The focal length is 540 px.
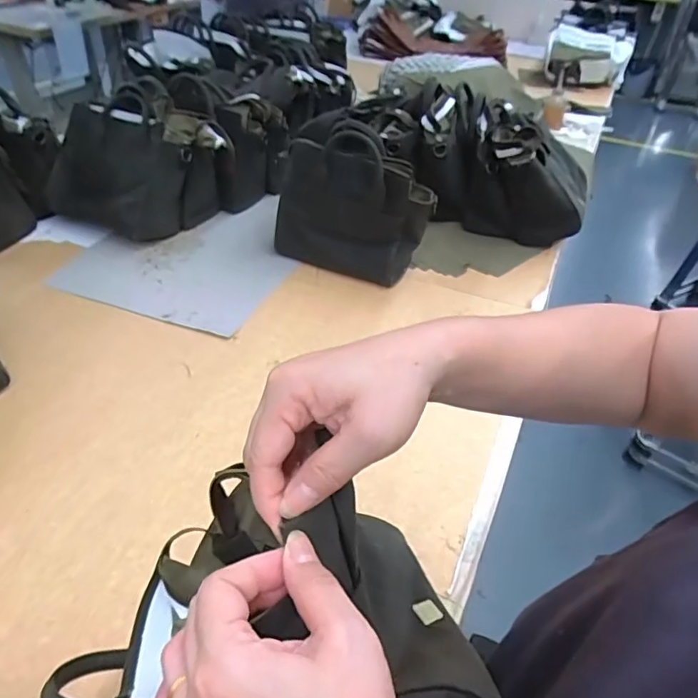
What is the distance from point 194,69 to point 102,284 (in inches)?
27.86

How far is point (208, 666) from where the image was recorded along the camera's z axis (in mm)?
201

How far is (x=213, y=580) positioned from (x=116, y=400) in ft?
1.78

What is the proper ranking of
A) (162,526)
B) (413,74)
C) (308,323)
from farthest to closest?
(413,74) > (308,323) > (162,526)

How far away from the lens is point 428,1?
7.090 ft

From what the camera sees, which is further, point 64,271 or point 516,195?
point 516,195

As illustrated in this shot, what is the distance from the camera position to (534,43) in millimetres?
2326

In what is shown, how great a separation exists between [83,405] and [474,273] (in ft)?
2.23

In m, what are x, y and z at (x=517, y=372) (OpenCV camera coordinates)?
(0.095, 0.013, 0.303)

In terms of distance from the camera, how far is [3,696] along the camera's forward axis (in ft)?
1.49

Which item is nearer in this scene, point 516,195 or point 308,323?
point 308,323

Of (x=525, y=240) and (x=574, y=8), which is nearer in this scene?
(x=525, y=240)

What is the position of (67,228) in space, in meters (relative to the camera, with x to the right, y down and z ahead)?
(-0.517, -0.221, 0.983)

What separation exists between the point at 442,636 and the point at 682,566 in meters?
0.19

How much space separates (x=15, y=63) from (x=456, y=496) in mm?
2678

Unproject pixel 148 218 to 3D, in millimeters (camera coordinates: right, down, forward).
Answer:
(-357, -231, 952)

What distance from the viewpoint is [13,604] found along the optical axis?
51.5 centimetres

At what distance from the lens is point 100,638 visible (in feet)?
1.63

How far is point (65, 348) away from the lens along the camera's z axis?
2.541 ft

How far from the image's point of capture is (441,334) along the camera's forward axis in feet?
0.93

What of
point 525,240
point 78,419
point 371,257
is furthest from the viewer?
point 525,240

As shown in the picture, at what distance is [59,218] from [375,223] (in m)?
0.58

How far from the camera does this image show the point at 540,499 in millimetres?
1495
